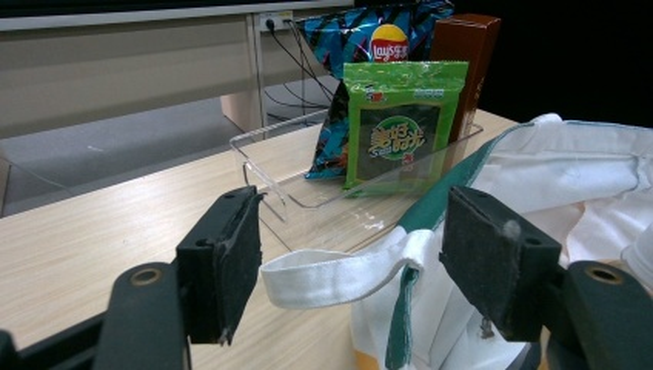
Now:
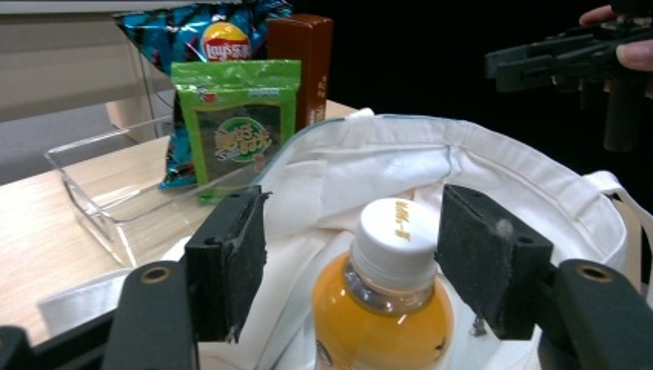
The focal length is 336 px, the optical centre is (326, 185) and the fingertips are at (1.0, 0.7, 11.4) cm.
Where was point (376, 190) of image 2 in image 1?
[546, 199]
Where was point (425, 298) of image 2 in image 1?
out of view
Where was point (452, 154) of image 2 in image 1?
[640, 167]
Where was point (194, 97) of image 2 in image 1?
[363, 96]
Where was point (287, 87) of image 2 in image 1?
[451, 88]
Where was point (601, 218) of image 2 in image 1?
out of view
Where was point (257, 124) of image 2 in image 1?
[414, 123]
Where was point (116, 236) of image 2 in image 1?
[296, 220]
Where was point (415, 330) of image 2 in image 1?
out of view
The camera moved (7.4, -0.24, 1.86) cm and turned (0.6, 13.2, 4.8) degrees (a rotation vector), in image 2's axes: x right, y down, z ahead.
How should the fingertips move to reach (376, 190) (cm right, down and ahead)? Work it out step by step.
Match in image 1: (546, 199)
Lens distortion: small
With the camera's turn undone = (546, 199) rotated by (-0.6, -13.2, -4.8) degrees = (449, 187)
Parallax in x = 449 - 376 = 73 px
Pixels from centre = 449 - 326 = 123 px
Depth = (focal length * move right - pixels from centre * move ahead) / parallax = (336 * 7.4 - 123 * 1.86) / 73 = (2486.4 - 228.78) / 73 = 2257.62 / 73 = 30.9 cm
Right of the camera = (x - centre x) * depth / focal length = (376 - 326) * 30.9 / 336 = 4.6 cm
Down from the camera = (y - centre y) * depth / focal length = (190 - 185) * 30.9 / 336 = 0.5 cm
Offset = (right, down, depth) - fingertips = (4.6, 0.5, 30.9) - (1.0, 0.7, 11.4) = (3.6, -0.2, 19.5) cm
Would the fingertips close on that exact spot? no
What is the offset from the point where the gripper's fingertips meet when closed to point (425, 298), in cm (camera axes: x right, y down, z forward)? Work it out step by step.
Match in image 1: out of view, so can't triangulate
Depth: about 12.8 cm
Right of the camera = (x - centre x) * depth / focal length = (425 - 326) * 12.8 / 336 = 3.8 cm
Down from the camera = (y - centre y) * depth / focal length = (298 - 185) * 12.8 / 336 = 4.3 cm
Offset = (right, down, depth) - fingertips = (3.8, 4.3, 12.8) - (1.0, 0.7, 11.4) = (2.8, 3.6, 1.4) cm
Would the fingertips close on that exact spot? no
